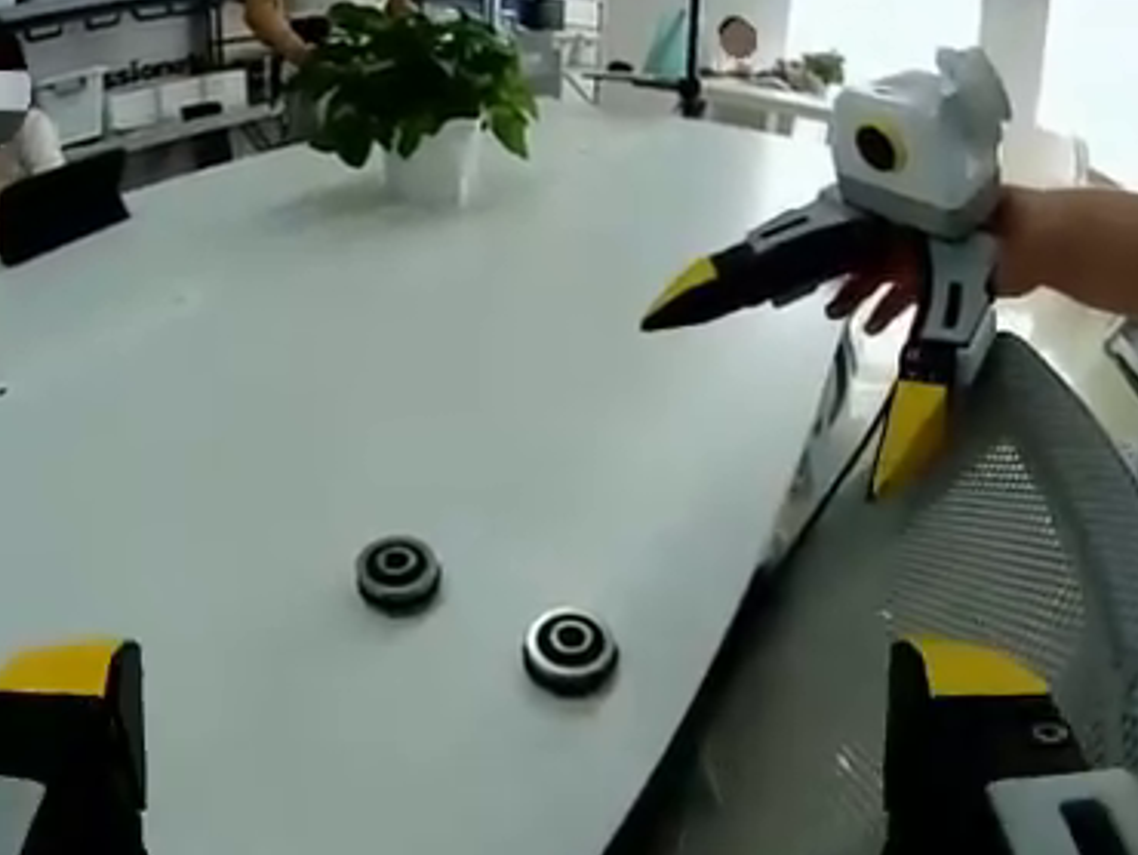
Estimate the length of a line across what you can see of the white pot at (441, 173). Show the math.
True span ≈ 13.3 cm
Edges: (385, 163), (475, 163)
Span in the image = 475 - 385 = 90 px
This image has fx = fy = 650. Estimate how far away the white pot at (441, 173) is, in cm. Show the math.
Depth = focal length × true span / span in the image = 650 × 13.3 / 90 = 96.1 cm
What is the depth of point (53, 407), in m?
0.441
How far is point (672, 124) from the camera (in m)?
1.669
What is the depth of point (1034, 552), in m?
0.175
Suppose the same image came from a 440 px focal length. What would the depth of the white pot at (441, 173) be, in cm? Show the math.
Depth = focal length × true span / span in the image = 440 × 13.3 / 90 = 65.0 cm
